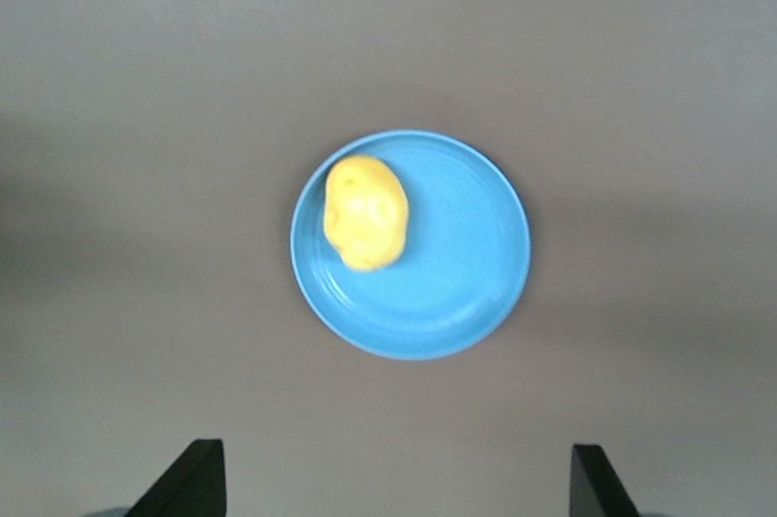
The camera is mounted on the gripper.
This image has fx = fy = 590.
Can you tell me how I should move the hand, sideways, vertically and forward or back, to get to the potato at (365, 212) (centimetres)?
left 4.5 / up 4.8 / forward 29.7

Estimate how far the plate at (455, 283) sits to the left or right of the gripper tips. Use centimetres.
right 2.6

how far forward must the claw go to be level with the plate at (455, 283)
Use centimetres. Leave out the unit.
35.5

